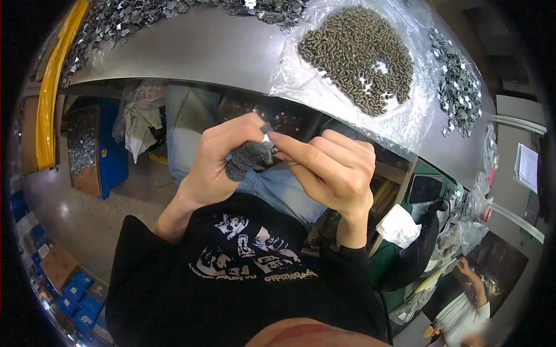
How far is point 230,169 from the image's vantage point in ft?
0.558

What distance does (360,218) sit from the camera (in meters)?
0.233

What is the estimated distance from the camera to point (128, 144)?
45.9 cm

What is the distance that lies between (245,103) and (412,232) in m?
0.960

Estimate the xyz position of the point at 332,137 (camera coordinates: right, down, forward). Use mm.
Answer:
(54, -42, 175)

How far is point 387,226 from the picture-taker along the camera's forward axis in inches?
14.13

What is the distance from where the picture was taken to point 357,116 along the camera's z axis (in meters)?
0.271

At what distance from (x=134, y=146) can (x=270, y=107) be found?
29.07 inches

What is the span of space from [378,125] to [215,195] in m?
0.291

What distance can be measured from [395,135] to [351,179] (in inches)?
9.19

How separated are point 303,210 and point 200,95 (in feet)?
1.377

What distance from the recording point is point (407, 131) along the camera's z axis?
29.1 cm

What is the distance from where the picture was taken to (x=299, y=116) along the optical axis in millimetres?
995

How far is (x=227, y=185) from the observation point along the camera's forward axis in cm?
18.1

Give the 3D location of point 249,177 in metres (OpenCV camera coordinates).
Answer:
(-0.083, 0.000, 0.472)

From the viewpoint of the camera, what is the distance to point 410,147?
30.3 centimetres

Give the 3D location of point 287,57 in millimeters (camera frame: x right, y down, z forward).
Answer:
(12, -190, 235)
